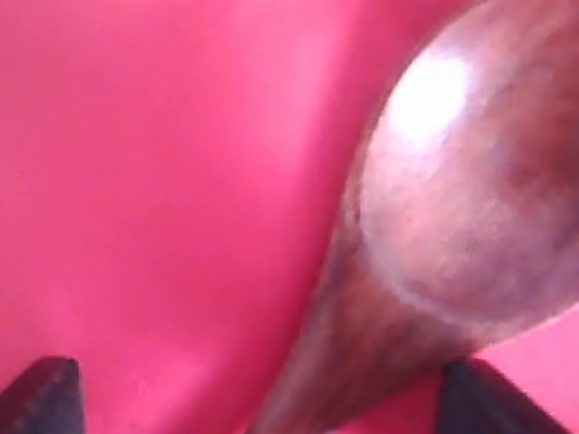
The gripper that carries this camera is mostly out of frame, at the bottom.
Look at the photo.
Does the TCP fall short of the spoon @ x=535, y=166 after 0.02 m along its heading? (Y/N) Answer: N
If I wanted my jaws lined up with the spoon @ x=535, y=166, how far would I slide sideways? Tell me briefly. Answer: 0.037 m to the right, more or less.
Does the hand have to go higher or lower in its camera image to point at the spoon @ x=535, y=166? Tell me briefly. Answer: Move the hand up.
